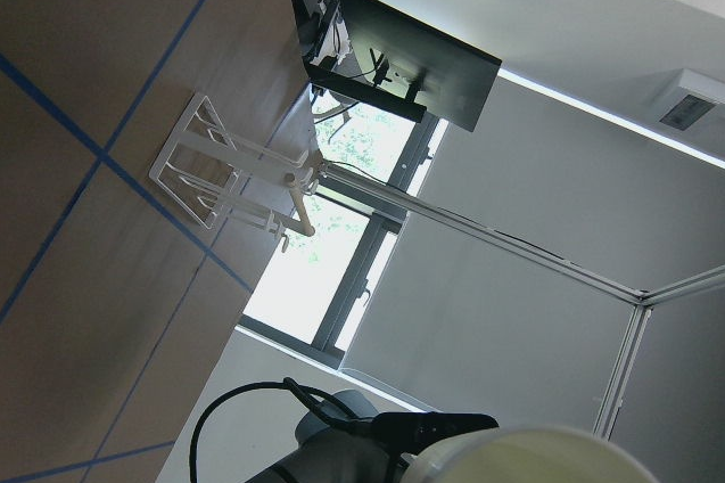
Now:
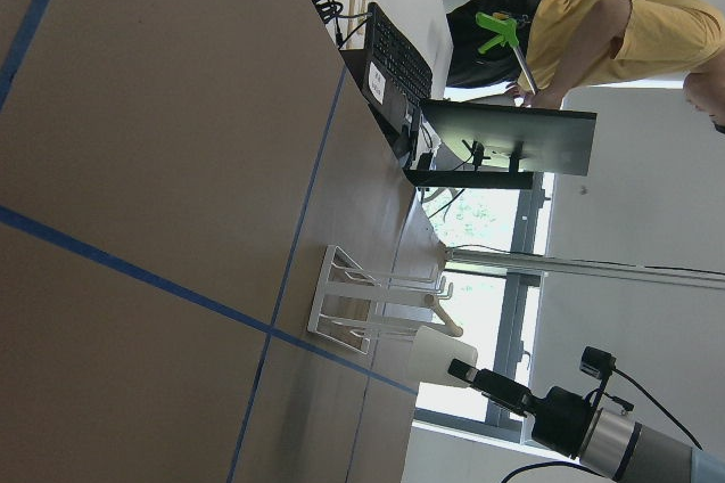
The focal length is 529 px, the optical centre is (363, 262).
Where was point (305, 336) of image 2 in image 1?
[144, 181]
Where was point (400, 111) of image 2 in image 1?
out of view
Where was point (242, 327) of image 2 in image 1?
[68, 136]
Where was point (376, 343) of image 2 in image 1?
[223, 221]
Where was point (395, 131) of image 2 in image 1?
[306, 13]
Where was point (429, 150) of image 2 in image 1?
[335, 55]
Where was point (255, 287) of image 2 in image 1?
[95, 97]
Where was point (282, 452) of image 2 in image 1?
[85, 296]
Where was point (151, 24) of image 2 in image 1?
out of view
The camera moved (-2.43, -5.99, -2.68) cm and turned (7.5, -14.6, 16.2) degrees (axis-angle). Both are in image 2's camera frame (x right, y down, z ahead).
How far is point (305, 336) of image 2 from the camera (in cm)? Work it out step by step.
Match in image 1: (144, 181)
Lens distortion: small
Without the rotation = (144, 181) rotated by (-7.5, 14.6, -16.2) degrees = (286, 295)
Disparity in y = 295 - 336 = -41 px
Pixels from centre = 295 - 262 = 33 px
Depth = (focal length * move down - pixels from centre * move ahead) / disparity = (529 * (-5.99) - 33 * (-2.68)) / (-41) = (-3168.71 - (-88.44)) / (-41) = -3080.27 / (-41) = 75.1 cm
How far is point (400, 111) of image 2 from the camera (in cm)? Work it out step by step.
Match in image 1: out of view, so can't triangulate
Estimated depth ~ 113.2 cm
